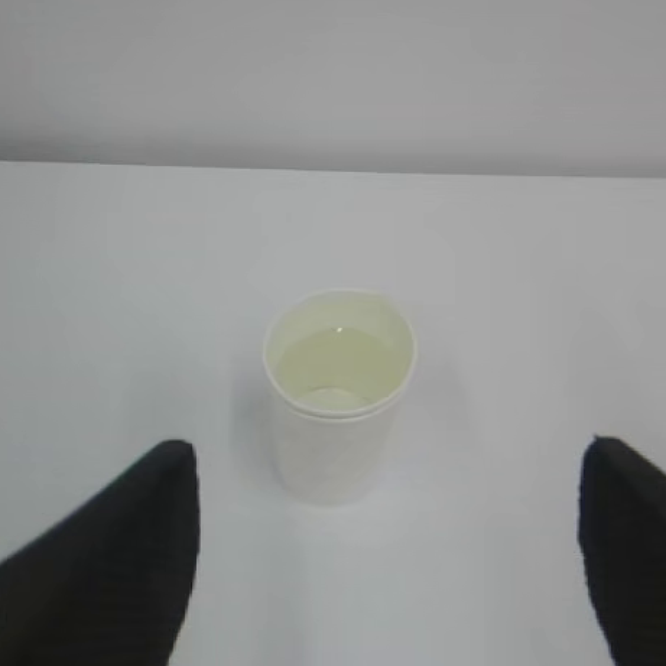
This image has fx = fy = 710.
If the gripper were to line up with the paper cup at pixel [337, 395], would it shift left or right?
Left, as far as I can tell.
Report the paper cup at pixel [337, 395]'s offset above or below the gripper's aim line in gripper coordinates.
It's 102 mm down in the gripper's frame.
